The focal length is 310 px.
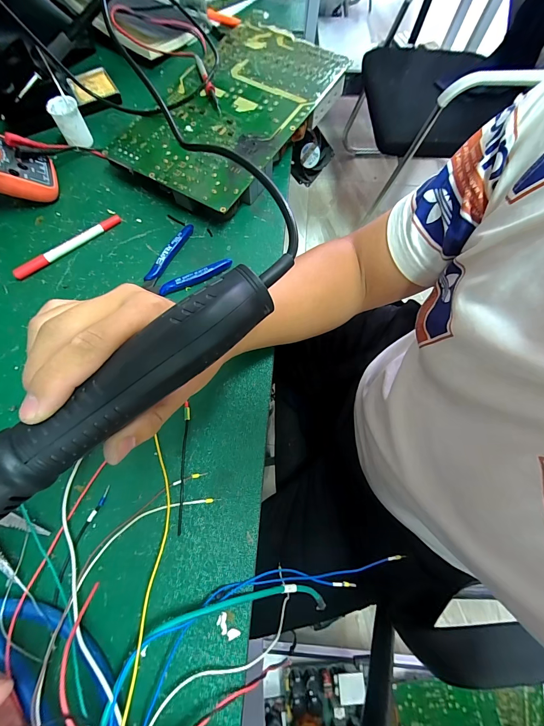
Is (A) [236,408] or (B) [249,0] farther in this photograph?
(B) [249,0]

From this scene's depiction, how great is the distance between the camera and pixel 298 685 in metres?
0.677

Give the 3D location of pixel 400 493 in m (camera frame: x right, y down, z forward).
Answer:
(0.138, 0.140, 0.352)

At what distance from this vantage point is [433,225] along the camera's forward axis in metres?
0.288

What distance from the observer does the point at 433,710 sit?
675mm

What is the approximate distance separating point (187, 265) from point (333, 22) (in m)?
1.930

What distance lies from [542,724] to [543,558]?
92.4 cm

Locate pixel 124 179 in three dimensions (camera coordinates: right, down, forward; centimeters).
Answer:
(-20.3, -25.2, 41.6)

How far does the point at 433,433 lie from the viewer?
0.305 metres

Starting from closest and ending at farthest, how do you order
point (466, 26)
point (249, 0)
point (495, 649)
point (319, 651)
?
point (495, 649)
point (249, 0)
point (319, 651)
point (466, 26)

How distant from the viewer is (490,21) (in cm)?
124.4

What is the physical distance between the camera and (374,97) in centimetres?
104.9

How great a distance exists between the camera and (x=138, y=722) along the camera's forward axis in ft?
0.797

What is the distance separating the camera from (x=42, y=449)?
0.141 m

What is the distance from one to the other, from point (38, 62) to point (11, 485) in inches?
21.97

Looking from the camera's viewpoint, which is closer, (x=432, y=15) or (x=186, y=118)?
(x=186, y=118)

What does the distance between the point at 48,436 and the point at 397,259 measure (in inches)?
12.68

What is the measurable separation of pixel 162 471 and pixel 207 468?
42 mm

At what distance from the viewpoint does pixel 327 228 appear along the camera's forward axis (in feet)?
4.590

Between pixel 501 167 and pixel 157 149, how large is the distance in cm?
38.6

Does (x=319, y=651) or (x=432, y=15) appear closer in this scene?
(x=319, y=651)

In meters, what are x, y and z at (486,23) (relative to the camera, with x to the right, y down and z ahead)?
(0.851, -1.357, 1.253)

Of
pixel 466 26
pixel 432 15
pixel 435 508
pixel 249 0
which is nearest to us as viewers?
pixel 435 508
